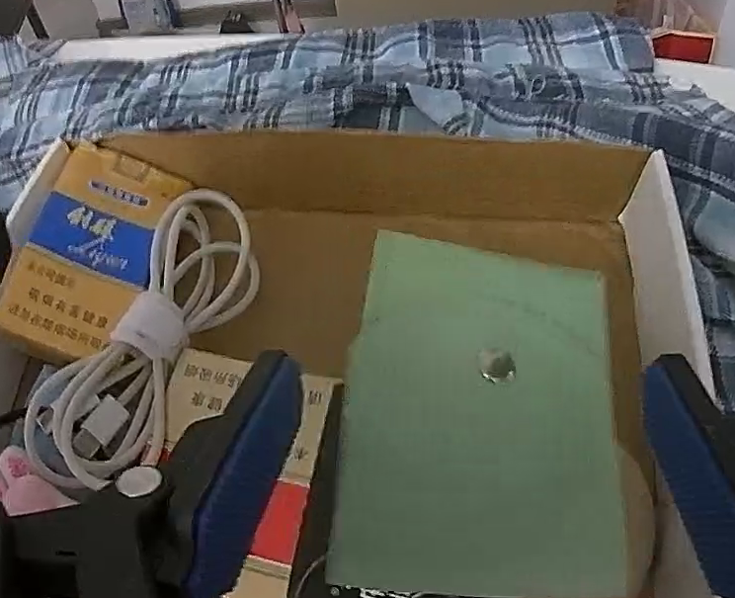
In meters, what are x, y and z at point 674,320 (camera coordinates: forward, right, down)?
(0.163, 0.089, 0.009)

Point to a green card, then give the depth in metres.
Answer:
(482, 413), 0.115 metres

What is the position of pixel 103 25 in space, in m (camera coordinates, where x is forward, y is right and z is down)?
(1.685, -0.887, -0.829)

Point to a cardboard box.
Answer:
(429, 160)

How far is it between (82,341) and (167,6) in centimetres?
171.3

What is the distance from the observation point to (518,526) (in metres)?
0.103

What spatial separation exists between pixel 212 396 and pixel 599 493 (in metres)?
0.117

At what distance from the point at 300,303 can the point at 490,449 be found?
121mm

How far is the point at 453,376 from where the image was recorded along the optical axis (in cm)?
11.9

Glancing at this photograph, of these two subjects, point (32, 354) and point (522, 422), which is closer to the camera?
point (522, 422)

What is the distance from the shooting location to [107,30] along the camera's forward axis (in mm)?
1682

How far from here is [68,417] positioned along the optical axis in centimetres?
16.6

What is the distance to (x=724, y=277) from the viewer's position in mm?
192

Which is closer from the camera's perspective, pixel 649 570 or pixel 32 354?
pixel 649 570

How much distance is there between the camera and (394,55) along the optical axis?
0.946 feet

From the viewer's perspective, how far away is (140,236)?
0.723 ft

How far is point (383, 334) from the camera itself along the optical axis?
0.412 ft

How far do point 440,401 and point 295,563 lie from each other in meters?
0.064
